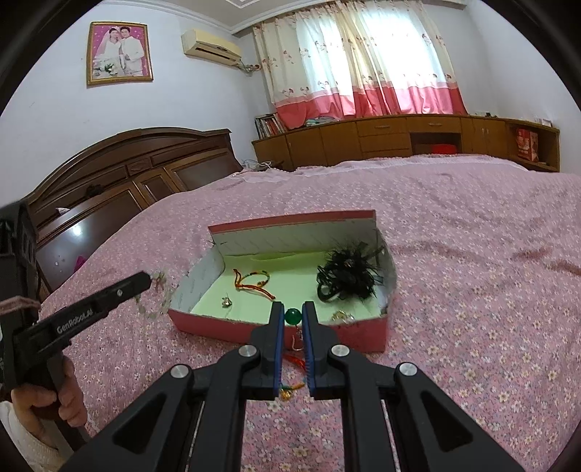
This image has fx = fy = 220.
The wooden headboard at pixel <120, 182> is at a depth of 913 mm.
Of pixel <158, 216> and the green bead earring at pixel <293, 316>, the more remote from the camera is pixel <158, 216>.
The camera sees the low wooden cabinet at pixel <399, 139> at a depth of 1769 mm.
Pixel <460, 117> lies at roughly 1389 mm from the camera.
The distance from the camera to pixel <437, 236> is 305 mm.
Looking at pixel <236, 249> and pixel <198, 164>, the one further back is pixel <198, 164>.
